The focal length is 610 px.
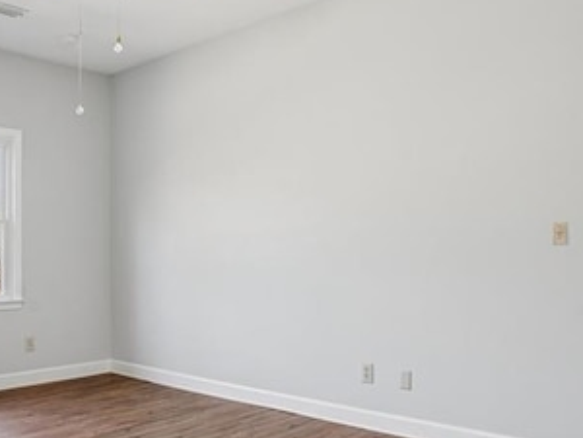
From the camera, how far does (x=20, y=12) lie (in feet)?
14.9

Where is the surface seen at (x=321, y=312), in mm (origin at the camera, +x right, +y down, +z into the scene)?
(207, 673, 4359)

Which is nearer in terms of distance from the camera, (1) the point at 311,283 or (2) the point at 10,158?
(1) the point at 311,283

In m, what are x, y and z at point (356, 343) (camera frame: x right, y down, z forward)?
(0.44, 0.86, 4.17)

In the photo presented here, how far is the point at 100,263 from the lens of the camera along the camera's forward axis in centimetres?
602

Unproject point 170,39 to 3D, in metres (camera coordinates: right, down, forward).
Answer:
(-1.03, -1.48, 5.20)

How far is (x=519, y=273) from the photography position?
11.6 feet

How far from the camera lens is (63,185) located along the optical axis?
5765 millimetres

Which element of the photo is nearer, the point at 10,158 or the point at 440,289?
the point at 440,289

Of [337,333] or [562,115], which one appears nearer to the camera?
[562,115]

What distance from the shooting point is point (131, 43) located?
17.3 feet

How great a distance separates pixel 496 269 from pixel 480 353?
0.50 metres

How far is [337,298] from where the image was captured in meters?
4.28

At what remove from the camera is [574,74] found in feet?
11.2

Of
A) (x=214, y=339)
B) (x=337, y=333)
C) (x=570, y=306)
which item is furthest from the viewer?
(x=214, y=339)

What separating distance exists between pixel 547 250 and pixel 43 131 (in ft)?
14.5

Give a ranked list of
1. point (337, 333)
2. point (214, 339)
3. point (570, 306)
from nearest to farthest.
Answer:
1. point (570, 306)
2. point (337, 333)
3. point (214, 339)

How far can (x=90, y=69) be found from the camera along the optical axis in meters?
5.96

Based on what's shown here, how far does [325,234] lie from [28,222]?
2.86 meters

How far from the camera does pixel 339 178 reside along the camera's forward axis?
4.32 metres

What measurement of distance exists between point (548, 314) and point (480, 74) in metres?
1.43

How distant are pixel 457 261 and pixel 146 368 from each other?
127 inches

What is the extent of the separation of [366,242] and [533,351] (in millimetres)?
1244
